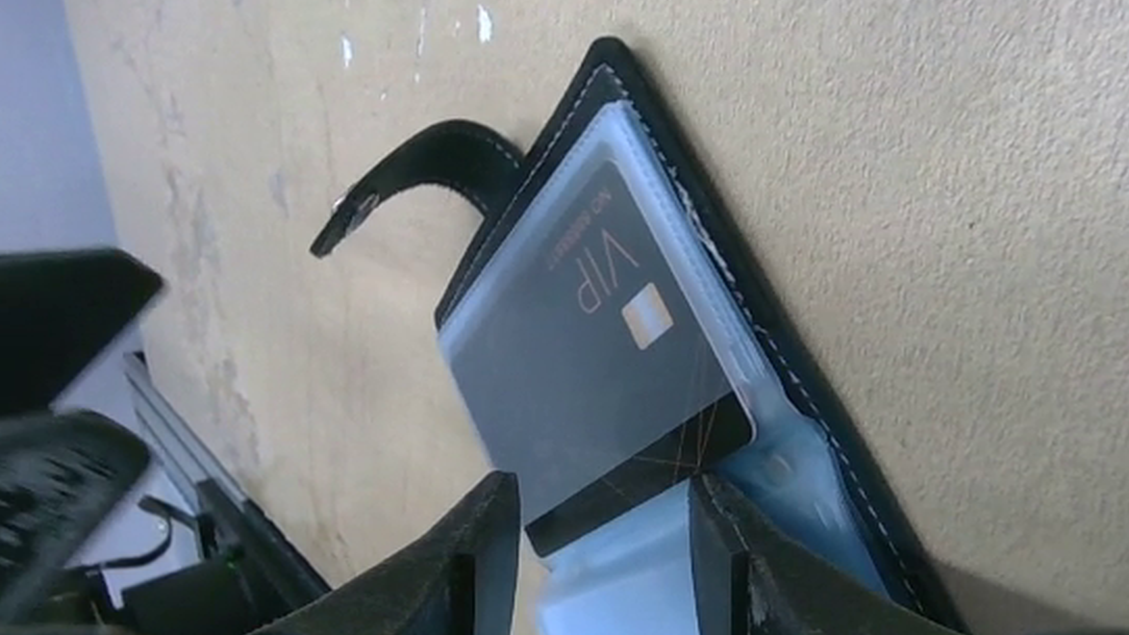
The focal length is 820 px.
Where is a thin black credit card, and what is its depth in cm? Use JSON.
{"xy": [594, 390], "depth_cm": 15.9}
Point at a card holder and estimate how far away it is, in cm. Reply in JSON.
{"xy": [461, 157], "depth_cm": 17.6}
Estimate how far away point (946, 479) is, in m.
0.116
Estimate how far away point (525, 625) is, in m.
0.230
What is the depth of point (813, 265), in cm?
12.5
